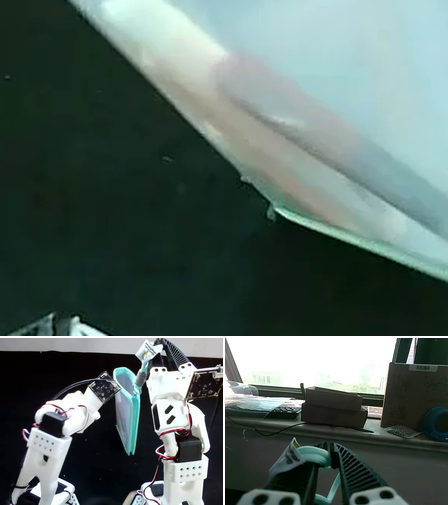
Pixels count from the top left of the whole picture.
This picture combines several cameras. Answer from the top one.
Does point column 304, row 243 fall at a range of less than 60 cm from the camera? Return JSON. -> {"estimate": true}
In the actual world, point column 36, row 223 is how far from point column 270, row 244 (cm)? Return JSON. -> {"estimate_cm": 11.8}
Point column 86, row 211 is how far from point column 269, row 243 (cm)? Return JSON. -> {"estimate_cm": 9.1}
